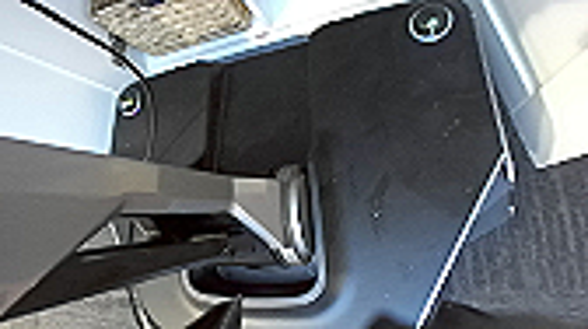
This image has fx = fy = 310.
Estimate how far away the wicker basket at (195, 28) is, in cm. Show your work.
Physical size ≈ 30.3 cm
Endpoints: (110, 28), (243, 28)
Apparent size = 243 - 110 = 133 px
Depth = focal length · physical size / apparent size = 310 · 30.3 / 133 = 70.6 cm
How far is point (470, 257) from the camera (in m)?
0.606
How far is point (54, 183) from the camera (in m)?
0.140
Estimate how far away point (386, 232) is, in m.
0.382
